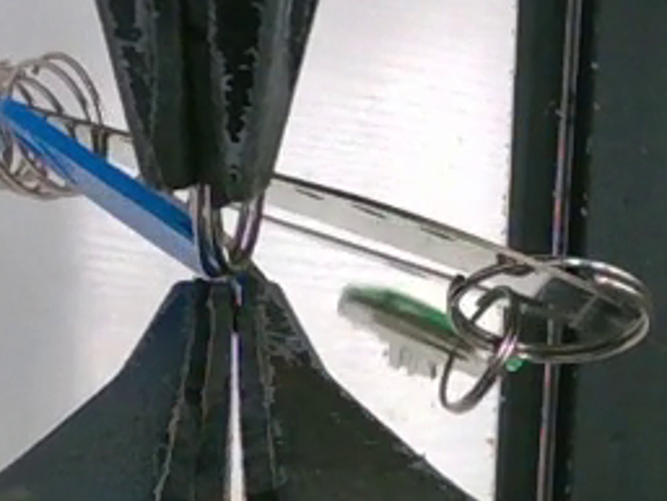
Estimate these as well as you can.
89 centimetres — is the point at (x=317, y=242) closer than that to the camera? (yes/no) Yes
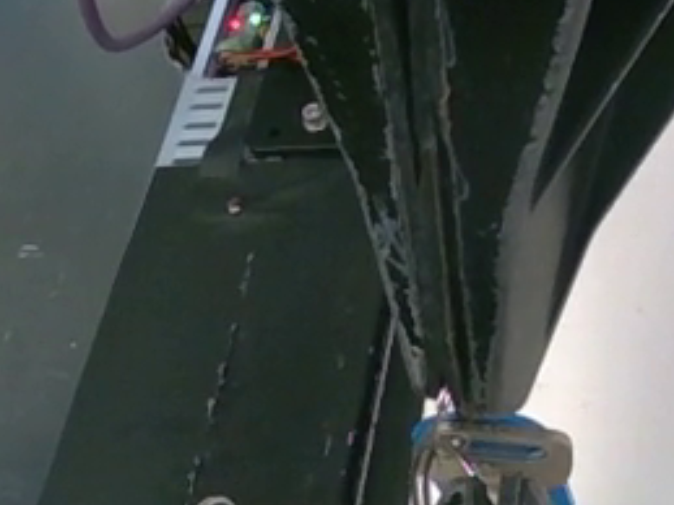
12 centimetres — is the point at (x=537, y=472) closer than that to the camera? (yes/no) No
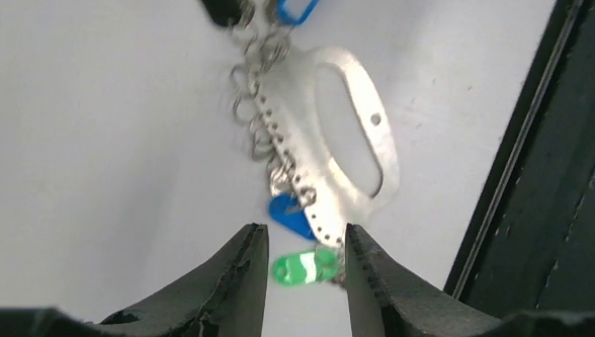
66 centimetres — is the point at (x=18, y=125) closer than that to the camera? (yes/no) Yes
